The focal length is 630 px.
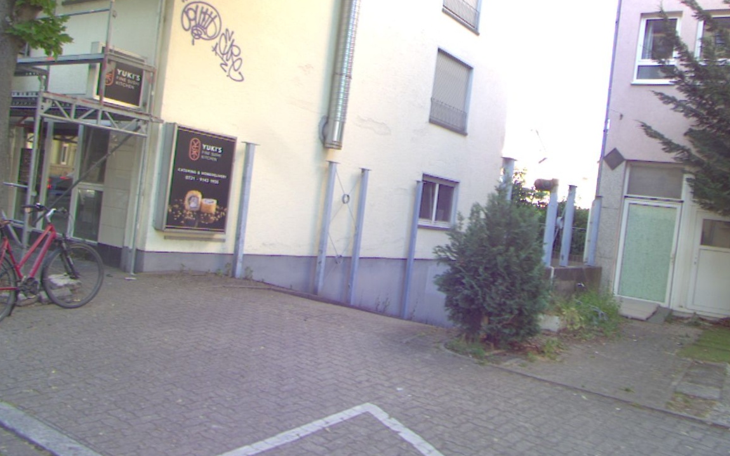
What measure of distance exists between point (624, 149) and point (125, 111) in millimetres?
9835

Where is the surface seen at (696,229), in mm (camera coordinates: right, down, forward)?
(6883, 27, 12548)

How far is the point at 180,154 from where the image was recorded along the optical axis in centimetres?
995

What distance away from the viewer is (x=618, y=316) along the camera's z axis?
10977mm

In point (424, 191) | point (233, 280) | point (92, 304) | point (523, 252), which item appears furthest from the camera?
point (424, 191)

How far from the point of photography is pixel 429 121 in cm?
1581

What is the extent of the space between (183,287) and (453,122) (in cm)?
1001

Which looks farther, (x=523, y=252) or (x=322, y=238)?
(x=322, y=238)

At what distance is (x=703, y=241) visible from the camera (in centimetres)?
1247

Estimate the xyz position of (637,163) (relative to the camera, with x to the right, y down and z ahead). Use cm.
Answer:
(590, -135, 1321)

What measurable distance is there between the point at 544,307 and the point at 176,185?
237 inches

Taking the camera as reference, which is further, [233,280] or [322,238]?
[322,238]

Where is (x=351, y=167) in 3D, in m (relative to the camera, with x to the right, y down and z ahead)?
(-0.27, -1.26, 13.64)

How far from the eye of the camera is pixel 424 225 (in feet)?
53.8

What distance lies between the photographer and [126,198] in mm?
10320

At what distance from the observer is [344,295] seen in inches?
546

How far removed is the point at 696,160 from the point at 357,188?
22.4 ft

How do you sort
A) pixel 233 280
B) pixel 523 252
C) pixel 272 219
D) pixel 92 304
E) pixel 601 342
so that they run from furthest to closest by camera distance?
1. pixel 272 219
2. pixel 233 280
3. pixel 601 342
4. pixel 92 304
5. pixel 523 252

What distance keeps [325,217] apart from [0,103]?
6.53 metres

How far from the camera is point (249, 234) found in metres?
11.6

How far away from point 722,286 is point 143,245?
10.9 metres

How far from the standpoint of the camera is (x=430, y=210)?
1667 centimetres

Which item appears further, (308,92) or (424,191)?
(424,191)
